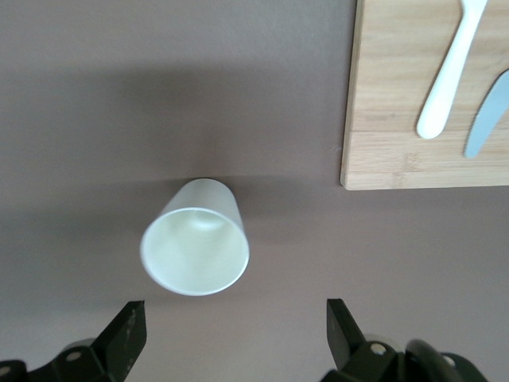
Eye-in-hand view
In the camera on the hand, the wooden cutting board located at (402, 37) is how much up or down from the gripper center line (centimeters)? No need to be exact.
17 cm up.
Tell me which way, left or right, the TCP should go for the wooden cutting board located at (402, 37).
Right.
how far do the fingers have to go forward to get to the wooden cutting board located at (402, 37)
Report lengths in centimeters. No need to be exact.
Around 9 cm.
